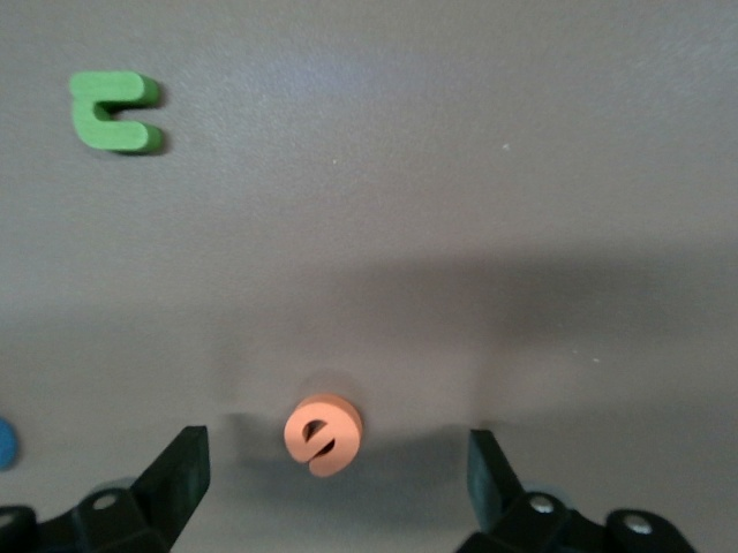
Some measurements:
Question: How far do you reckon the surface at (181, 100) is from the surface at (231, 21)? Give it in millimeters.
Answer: About 29 mm.

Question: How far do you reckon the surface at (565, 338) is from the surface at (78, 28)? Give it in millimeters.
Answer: About 187 mm.

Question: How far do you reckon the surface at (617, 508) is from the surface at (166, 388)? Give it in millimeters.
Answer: About 164 mm.

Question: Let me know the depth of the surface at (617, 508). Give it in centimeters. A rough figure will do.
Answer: Somewhere near 15 cm.

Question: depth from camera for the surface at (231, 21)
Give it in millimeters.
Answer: Close to 138 mm.

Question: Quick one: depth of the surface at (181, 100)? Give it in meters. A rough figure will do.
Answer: Somewhere near 0.14 m.

